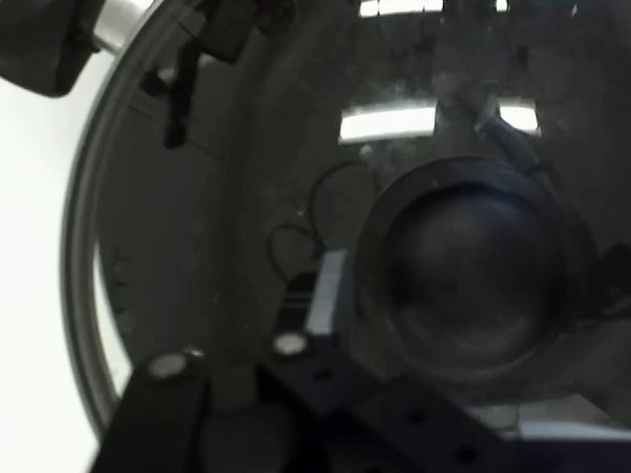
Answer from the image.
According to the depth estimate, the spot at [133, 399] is 0.106 m from the camera.
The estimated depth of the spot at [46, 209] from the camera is 0.370 m.
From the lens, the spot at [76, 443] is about 0.392 m away.
